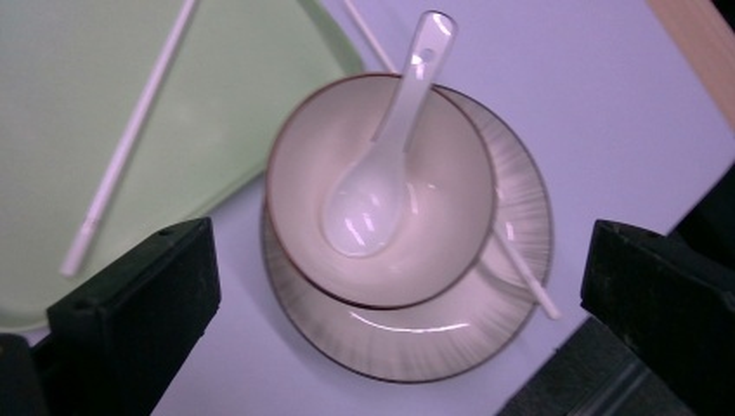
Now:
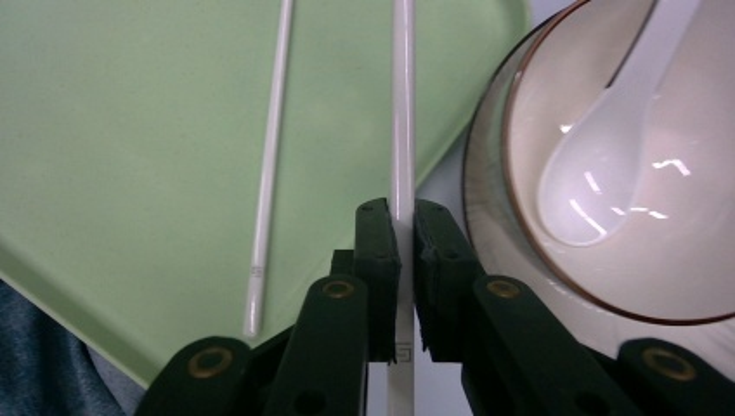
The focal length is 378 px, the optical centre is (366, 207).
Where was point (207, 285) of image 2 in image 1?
[42, 225]
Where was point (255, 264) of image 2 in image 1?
[91, 216]
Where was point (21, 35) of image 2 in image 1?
out of view
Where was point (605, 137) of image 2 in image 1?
[374, 177]
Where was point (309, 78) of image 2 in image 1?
[182, 84]
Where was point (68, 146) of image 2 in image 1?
out of view
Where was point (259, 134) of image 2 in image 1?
[127, 115]
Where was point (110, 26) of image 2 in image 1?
out of view
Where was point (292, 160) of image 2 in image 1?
[149, 142]
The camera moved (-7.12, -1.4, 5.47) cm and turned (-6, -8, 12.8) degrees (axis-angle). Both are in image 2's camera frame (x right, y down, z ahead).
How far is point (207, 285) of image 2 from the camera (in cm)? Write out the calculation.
Same point in image 1: (42, 225)
Lens distortion: small
Corrected for the turn = (42, 225) rotated by (6, 8, -12.8) degrees = (132, 244)
Disparity in x = 132 - 207 = -75 px
Pixels from centre = 132 - 366 = -234 px
Depth = (focal length · move right - pixels from centre · move ahead) / disparity = (378 · (-7.12) - (-234) · 5.47) / (-75) = (-2691.36 - (-1279.98)) / (-75) = -1411.38 / (-75) = 18.8 cm
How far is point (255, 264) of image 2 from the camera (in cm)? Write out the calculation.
Same point in image 1: (91, 216)
Lens distortion: small
Corrected for the turn = (91, 216) rotated by (6, 8, -12.8) degrees = (169, 227)
Disparity in x = 169 - 255 = -86 px
Pixels from centre = 169 - 366 = -197 px
Depth = (focal length · move right - pixels from centre · move ahead) / disparity = (378 · (-7.12) - (-197) · 5.47) / (-86) = (-2691.36 - (-1077.59)) / (-86) = -1613.77 / (-86) = 18.8 cm
